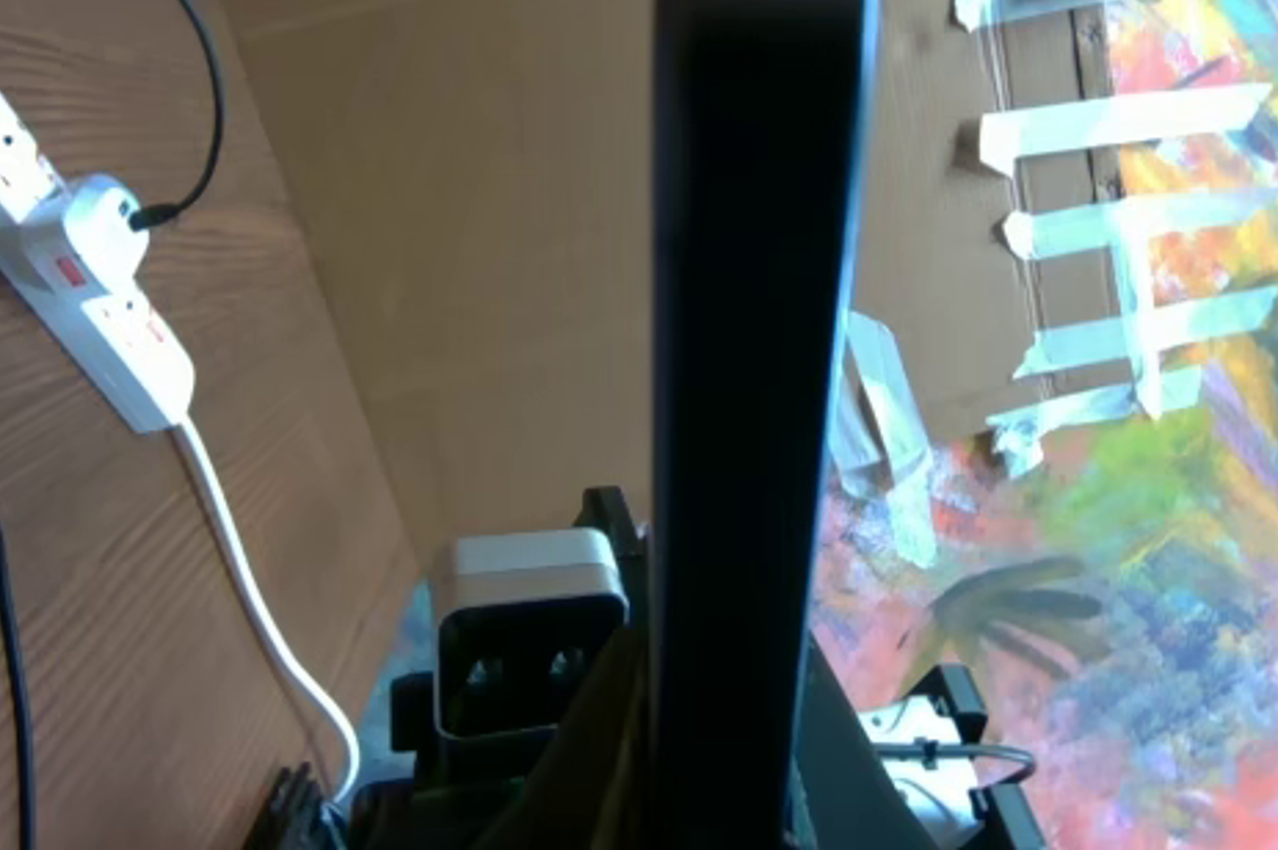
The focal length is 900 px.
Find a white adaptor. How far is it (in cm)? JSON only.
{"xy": [45, 224], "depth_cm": 43.7}
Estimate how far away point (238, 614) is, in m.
0.591
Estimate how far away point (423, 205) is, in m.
0.913
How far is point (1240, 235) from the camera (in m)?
0.996
